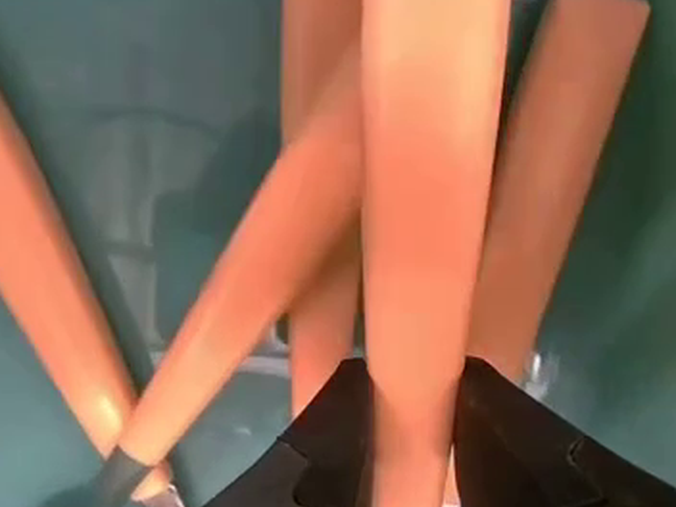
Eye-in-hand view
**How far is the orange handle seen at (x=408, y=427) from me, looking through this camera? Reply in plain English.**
Estimated at 94 millimetres.

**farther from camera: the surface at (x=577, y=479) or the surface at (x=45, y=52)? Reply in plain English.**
The surface at (x=45, y=52) is more distant.

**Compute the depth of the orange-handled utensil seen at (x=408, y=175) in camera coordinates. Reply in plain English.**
About 78 millimetres from the camera.

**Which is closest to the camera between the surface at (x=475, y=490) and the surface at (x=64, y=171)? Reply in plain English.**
The surface at (x=475, y=490) is closest.

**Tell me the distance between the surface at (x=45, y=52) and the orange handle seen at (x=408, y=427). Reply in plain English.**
Around 103 millimetres, point to point.

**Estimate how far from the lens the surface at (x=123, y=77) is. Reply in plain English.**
I'd say 131 millimetres.

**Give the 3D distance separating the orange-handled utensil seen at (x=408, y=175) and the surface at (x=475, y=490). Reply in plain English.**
Estimated: 45 millimetres.

